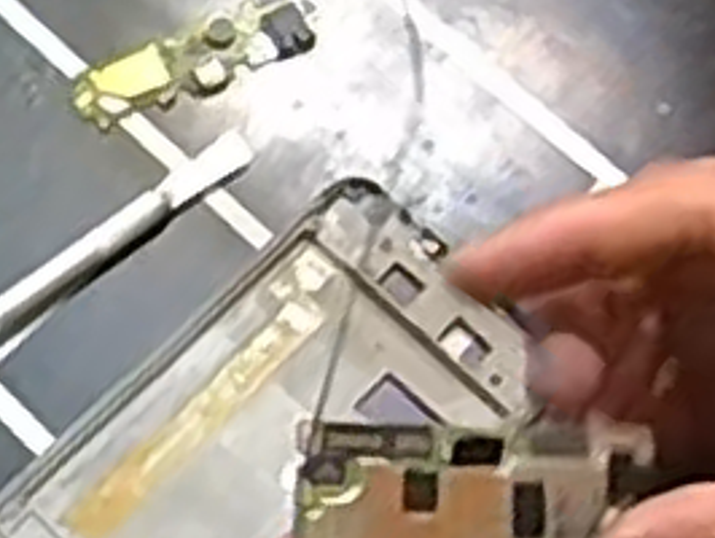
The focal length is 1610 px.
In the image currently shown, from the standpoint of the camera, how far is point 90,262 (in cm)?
37.2

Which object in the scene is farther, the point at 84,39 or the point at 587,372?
the point at 84,39

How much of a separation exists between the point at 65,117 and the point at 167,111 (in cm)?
2.5

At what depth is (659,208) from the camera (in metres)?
0.270

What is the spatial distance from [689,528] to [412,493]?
0.044 m

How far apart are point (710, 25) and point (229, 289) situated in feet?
0.458

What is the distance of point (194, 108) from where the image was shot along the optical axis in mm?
393

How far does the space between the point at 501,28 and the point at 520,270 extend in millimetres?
144

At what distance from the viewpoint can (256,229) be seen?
383 millimetres

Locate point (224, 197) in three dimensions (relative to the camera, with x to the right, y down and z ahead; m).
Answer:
(-0.032, -0.017, 0.385)

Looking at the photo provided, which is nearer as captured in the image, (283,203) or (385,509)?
(385,509)

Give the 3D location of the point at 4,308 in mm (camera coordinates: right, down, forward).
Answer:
(-81, 9, 367)

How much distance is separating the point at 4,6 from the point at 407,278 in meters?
0.123

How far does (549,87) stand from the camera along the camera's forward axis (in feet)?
1.321

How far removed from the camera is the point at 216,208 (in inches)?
15.14

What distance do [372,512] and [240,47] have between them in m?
0.165

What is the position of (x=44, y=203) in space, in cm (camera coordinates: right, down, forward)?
(-7.5, -1.6, 38.1)

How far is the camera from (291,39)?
399 millimetres

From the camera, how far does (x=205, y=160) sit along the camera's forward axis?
1.272 feet

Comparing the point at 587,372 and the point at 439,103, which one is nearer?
the point at 587,372

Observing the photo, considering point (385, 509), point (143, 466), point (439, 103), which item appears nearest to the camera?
point (385, 509)

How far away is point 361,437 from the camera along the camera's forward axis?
267 mm

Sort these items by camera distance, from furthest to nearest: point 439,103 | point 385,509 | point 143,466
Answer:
point 439,103, point 143,466, point 385,509
